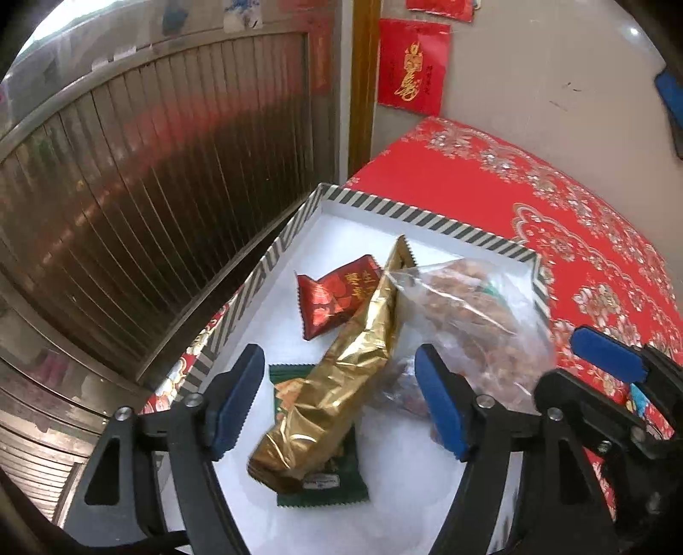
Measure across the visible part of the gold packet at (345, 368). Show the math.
Physical span ≈ 3.3 cm
Endpoints: (325, 354), (373, 387)
Span in pixels = √((373 − 325)² + (387 − 354)²) = 58 px
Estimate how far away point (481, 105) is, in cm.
44.7
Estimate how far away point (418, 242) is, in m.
0.24
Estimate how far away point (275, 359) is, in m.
0.17
